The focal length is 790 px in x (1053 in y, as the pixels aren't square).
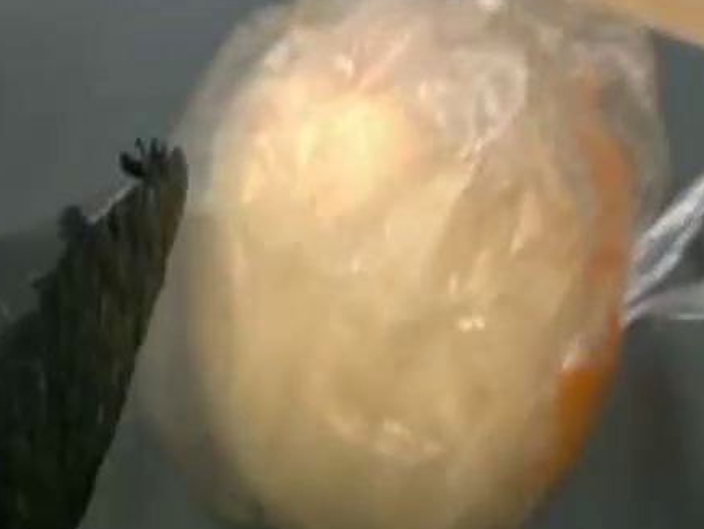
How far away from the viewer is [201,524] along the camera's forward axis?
160 mm

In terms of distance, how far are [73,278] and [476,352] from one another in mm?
58

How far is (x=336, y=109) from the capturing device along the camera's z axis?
0.124m

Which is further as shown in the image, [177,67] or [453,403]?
[177,67]

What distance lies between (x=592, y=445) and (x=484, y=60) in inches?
2.66

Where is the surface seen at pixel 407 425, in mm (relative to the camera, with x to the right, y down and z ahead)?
(9, 18, 123)

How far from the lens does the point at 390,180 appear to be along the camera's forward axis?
120 millimetres

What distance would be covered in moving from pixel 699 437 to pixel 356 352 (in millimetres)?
80

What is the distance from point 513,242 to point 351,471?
1.44 inches

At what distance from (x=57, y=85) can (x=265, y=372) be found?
0.486 feet

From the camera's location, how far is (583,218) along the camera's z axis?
127 millimetres

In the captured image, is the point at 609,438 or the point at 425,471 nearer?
the point at 425,471

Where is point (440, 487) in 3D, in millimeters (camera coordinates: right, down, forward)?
(14, 26, 125)

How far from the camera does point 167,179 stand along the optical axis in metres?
0.126

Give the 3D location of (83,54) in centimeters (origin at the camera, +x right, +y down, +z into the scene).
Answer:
(-8.2, -4.9, 25.3)

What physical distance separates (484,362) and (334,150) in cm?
3.4

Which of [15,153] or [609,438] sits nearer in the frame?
[609,438]

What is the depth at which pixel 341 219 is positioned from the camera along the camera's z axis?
123 millimetres

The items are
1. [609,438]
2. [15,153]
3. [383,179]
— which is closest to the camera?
[383,179]

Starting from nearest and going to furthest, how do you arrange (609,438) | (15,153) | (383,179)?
(383,179)
(609,438)
(15,153)

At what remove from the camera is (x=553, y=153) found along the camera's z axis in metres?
0.125

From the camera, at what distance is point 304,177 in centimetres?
12.5

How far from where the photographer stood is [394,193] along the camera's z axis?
0.395 ft
